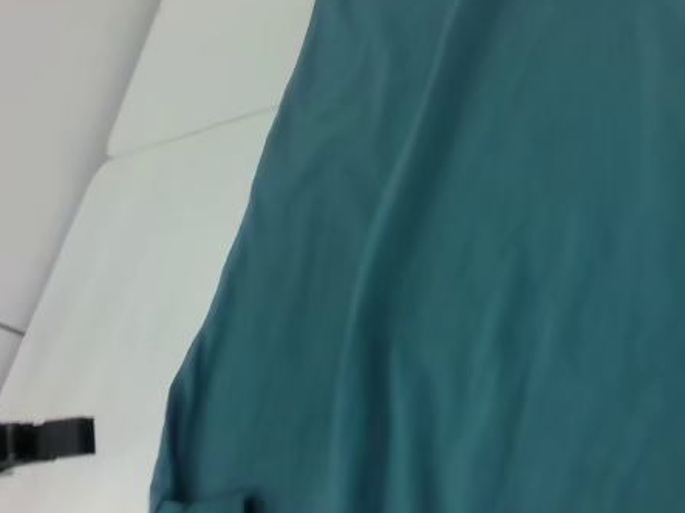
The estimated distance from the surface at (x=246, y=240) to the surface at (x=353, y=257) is 4.8 inches.
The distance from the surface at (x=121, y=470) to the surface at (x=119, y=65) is 18.9 inches.
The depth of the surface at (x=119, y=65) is 37.8 inches.
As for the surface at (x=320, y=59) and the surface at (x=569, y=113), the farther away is the surface at (x=320, y=59).
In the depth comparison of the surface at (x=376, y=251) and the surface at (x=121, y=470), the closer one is the surface at (x=376, y=251).
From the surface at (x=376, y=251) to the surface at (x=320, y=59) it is 8.2 inches.
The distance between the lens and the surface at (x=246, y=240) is 24.1 inches.
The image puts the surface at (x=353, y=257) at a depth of 20.1 inches.
